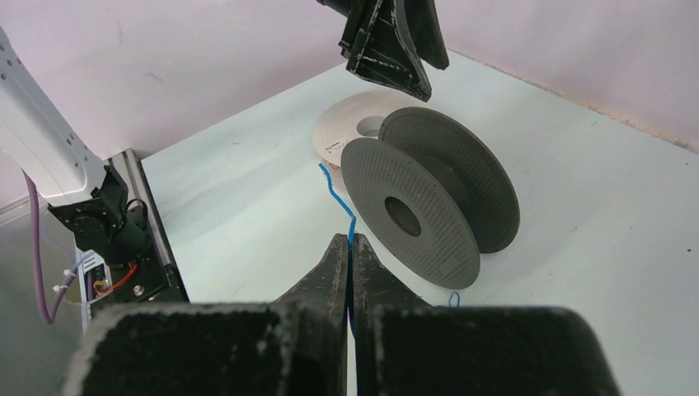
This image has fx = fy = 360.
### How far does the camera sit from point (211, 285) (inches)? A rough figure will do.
19in

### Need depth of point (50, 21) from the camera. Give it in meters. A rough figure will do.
0.58m

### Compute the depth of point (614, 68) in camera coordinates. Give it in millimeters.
567mm

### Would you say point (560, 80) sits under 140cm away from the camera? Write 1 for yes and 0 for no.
1

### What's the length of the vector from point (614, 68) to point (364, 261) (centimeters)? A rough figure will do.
66cm

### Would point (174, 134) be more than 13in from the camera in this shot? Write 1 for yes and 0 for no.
1

